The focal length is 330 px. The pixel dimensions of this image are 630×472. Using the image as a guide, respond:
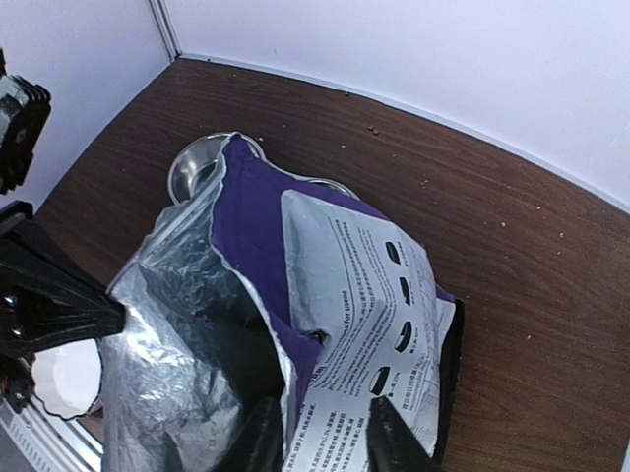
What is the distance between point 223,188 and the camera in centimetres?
17.1

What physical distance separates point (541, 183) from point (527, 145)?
8.1 cm

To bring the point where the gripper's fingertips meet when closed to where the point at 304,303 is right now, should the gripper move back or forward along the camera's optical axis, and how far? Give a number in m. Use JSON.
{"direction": "forward", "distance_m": 0.082}

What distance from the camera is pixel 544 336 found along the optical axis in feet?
1.211

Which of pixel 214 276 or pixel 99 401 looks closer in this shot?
pixel 214 276

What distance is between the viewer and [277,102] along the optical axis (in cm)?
58.5

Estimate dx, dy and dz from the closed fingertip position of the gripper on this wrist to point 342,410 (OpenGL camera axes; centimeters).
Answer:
(1.0, -4.2, -7.3)

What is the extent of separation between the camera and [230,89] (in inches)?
24.17

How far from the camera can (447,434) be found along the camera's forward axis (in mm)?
322

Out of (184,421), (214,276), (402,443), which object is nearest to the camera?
(402,443)

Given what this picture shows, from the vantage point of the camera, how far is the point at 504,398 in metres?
0.337

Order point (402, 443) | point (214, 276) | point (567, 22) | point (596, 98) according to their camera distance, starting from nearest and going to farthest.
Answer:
point (402, 443), point (214, 276), point (567, 22), point (596, 98)

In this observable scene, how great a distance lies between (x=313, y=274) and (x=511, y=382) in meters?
0.337

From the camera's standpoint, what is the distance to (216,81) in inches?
24.92

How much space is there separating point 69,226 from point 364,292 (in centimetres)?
54.4

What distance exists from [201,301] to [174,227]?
0.047m

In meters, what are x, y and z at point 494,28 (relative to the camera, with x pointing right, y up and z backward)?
(0.261, 0.308, -0.385)

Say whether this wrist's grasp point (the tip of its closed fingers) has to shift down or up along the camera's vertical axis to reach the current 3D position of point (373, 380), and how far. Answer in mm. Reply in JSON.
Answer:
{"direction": "down", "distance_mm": 29}

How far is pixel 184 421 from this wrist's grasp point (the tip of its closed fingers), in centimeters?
10.1

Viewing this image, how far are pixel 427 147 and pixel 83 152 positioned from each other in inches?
26.41

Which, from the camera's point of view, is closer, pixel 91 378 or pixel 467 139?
pixel 91 378

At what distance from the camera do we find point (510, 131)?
51.6 centimetres

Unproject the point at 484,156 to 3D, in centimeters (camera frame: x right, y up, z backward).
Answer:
(28.3, 13.3, -51.6)

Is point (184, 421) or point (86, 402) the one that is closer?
point (184, 421)

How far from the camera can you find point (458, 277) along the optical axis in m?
0.417

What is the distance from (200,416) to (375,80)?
0.596 meters

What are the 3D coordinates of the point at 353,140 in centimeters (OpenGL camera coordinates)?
(5.6, 15.5, -53.5)
